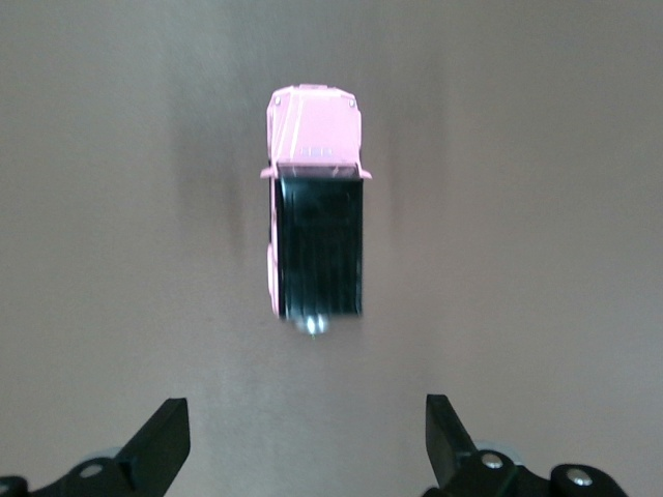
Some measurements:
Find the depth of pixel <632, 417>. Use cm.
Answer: 29.3 cm.
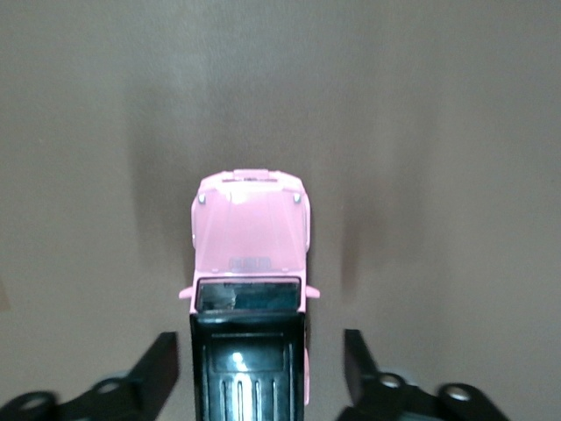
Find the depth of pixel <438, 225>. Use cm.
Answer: 16.7 cm.
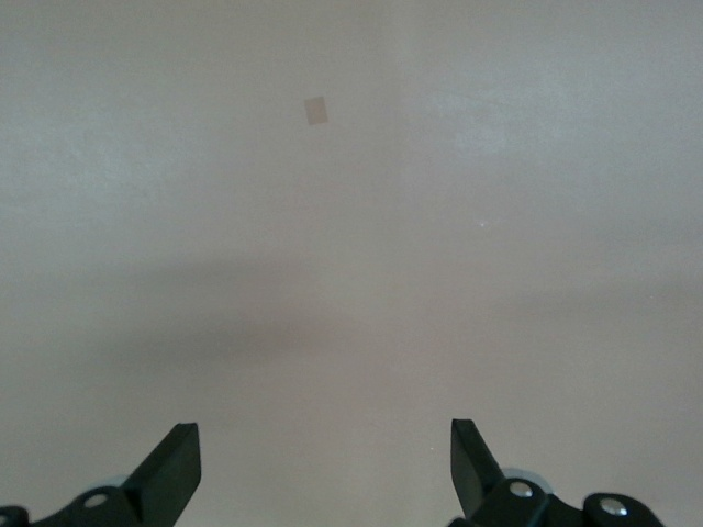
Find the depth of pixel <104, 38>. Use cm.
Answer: 48.2 cm.
